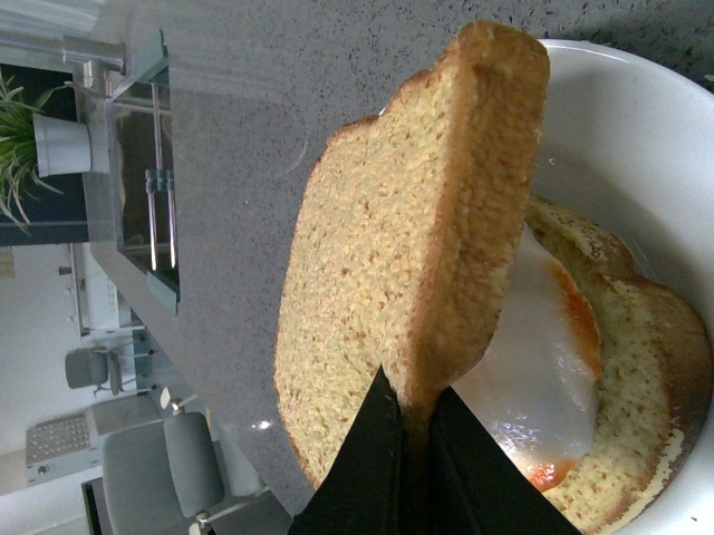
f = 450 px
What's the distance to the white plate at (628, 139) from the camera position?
120 mm
